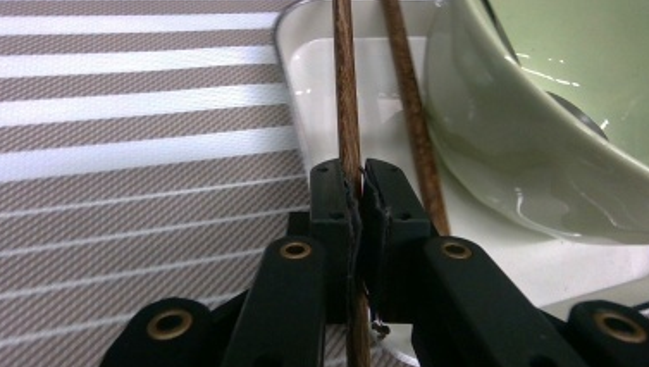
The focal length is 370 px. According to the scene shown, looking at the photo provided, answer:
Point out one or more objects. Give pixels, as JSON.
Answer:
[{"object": "bowl", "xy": [556, 102]}, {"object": "small white plate", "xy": [333, 83]}]

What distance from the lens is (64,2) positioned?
155 mm

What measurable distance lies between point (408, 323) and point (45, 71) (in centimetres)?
15.1

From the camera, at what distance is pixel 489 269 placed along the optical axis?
67mm

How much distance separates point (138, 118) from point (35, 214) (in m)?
0.046

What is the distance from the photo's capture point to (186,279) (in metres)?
0.110

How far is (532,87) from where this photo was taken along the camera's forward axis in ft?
0.269

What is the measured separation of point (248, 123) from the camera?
14.5cm

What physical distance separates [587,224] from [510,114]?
1.57 inches

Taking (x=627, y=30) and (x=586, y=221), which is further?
(x=627, y=30)

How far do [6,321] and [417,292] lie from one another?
10.4 cm

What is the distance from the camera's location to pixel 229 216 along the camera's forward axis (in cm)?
12.4

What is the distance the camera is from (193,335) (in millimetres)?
56

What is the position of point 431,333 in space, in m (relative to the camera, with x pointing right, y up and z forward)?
(0.020, -0.028, 0.071)

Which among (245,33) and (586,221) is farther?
(245,33)

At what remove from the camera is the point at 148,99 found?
0.140 meters

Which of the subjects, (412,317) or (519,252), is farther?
(519,252)

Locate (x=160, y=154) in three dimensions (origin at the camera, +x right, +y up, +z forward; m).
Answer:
(-0.057, 0.010, 0.129)
